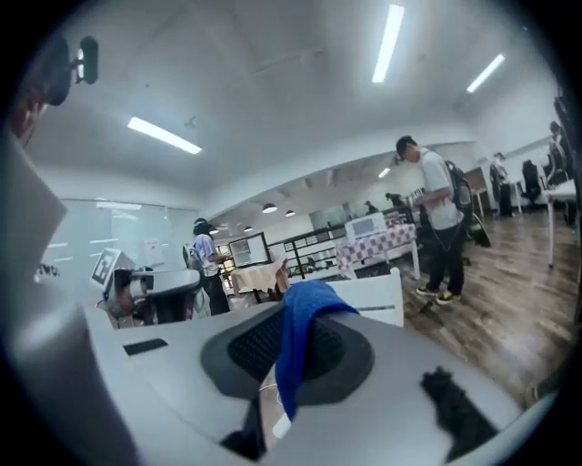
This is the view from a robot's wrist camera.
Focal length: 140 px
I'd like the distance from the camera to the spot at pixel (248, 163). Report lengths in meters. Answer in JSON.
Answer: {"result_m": 2.95}
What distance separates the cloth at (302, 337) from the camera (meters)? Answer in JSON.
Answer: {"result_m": 0.09}
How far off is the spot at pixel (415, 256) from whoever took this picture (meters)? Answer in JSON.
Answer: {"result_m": 1.42}
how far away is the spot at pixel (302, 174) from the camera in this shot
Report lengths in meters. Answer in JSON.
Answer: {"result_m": 2.67}
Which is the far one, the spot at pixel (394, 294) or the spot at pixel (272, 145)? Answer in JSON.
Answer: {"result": "spot at pixel (272, 145)"}
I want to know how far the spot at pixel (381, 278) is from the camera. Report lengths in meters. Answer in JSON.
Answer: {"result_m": 0.39}
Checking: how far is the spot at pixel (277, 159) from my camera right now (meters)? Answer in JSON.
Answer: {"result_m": 2.79}
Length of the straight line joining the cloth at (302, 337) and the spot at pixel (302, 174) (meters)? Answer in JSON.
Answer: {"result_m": 2.89}
